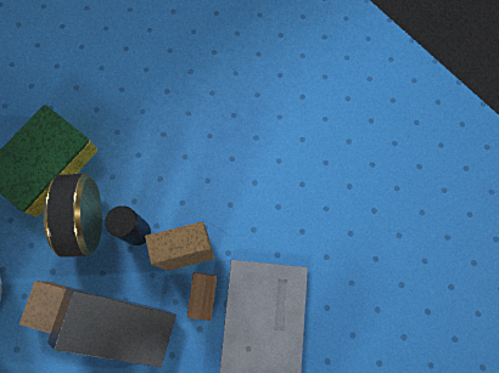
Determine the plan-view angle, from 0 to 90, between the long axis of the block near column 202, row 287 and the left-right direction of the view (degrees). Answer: 83
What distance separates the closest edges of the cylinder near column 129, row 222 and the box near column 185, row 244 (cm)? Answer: 2.0
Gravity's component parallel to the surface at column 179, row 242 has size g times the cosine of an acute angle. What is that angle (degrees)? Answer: 90
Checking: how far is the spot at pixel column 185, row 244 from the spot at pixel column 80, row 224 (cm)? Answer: 11.3
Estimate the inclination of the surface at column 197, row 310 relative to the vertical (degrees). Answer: 90
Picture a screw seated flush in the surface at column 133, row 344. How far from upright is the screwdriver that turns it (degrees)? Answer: 33
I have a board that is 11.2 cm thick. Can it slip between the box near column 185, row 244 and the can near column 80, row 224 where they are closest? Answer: no
